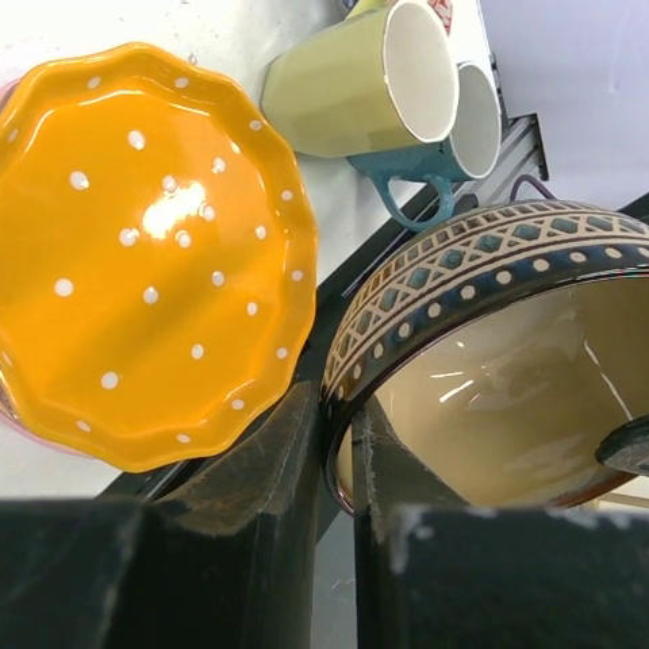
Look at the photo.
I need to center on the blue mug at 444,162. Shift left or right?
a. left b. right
b
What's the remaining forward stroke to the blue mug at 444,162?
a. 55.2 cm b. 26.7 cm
b
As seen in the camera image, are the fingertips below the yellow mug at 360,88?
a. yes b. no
a
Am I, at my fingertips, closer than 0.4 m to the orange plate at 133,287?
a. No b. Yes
b
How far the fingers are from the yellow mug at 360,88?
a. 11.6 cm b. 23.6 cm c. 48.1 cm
b
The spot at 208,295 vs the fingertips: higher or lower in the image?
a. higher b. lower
a
